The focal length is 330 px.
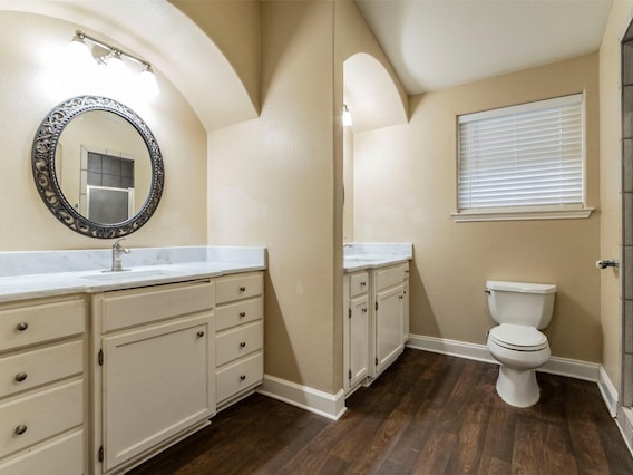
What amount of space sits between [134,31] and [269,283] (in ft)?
5.49

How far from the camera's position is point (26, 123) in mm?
1713

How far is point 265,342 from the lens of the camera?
7.16 feet

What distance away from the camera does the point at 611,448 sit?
5.04 feet

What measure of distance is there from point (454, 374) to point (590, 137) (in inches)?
76.1

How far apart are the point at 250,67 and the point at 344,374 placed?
2.02 m

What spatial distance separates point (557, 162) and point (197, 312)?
2.68m

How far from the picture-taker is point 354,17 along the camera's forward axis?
83.0 inches

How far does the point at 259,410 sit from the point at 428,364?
1363 mm

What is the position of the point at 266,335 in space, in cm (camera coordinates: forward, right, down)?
(218, -32, 64)

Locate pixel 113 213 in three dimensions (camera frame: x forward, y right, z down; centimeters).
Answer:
(203, -121, -14)

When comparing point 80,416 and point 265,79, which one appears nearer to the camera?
point 80,416

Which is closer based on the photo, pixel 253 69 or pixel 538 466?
pixel 538 466

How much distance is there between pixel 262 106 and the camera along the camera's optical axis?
7.24ft

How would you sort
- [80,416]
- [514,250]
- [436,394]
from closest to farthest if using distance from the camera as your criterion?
[80,416], [436,394], [514,250]

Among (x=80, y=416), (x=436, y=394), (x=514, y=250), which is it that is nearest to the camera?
(x=80, y=416)

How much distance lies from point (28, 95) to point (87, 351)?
133 centimetres

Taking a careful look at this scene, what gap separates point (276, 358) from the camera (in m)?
2.13

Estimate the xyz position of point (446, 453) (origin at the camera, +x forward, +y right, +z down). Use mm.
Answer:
(1556, 625, 1034)

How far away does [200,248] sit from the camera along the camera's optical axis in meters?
2.46

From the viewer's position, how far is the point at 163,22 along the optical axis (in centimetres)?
185

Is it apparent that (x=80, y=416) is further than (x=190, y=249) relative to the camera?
No

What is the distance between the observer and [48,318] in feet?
4.15
